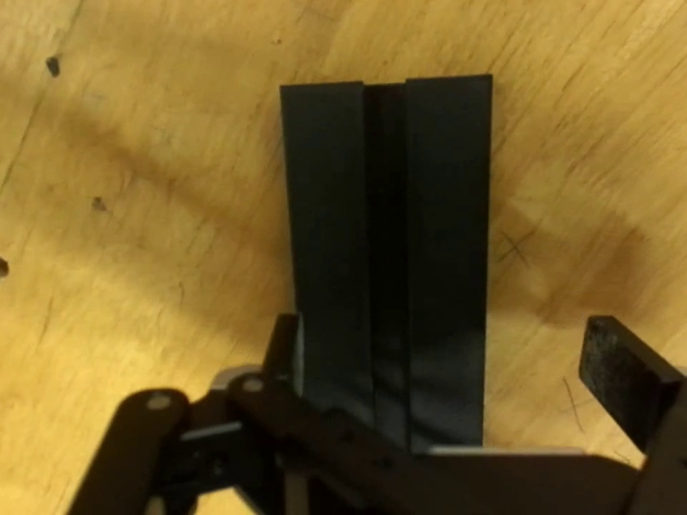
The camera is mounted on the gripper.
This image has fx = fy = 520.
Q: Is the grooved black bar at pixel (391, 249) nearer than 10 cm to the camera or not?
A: no
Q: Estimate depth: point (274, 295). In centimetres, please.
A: 19.2 cm
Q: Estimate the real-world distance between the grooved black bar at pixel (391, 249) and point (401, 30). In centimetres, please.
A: 7.0 cm
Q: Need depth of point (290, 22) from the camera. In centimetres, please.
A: 16.8 cm
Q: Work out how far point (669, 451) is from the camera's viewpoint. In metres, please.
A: 0.087 m
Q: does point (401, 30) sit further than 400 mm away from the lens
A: no
